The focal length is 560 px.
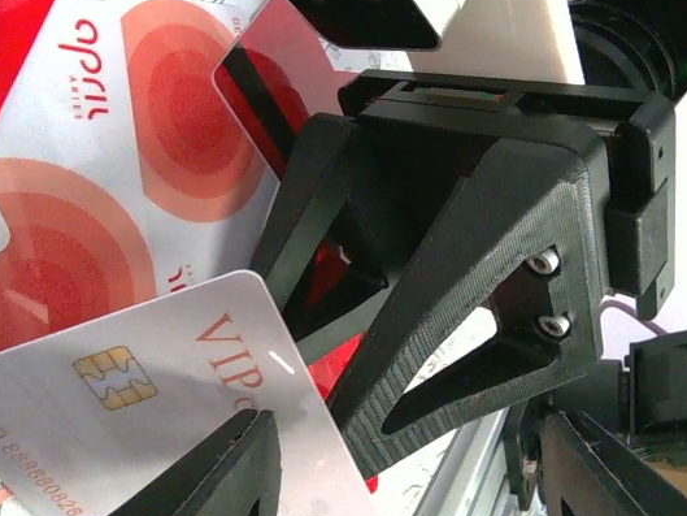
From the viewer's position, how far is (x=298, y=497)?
4.30 inches

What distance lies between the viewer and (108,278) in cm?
11.8

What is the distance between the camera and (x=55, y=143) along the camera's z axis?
0.11m

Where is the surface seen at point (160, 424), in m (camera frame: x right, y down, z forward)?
(-0.031, 0.028, 0.099)

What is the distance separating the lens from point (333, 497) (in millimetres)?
111

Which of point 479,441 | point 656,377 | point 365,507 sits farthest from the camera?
point 656,377

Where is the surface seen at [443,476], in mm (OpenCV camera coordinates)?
(51, 111, 285)

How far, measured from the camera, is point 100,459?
0.10 m

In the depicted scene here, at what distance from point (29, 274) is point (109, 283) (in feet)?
0.05

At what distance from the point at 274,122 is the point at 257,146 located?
0.038 ft

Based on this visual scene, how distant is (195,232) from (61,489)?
0.198 ft

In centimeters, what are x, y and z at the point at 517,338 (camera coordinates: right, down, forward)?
(4.4, 2.0, 14.0)

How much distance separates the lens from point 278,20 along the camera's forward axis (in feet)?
0.55

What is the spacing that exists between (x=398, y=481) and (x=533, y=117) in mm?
176

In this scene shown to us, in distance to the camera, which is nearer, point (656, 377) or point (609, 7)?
point (609, 7)

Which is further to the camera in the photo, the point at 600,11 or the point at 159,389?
the point at 600,11

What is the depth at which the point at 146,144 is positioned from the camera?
0.13 m

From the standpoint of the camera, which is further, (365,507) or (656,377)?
(656,377)

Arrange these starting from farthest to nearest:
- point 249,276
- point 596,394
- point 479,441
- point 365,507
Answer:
point 596,394, point 479,441, point 365,507, point 249,276

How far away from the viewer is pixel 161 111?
131 mm

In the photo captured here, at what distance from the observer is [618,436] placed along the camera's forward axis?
0.40m

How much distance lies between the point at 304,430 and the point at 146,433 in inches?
1.05

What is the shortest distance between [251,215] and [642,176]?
99 mm
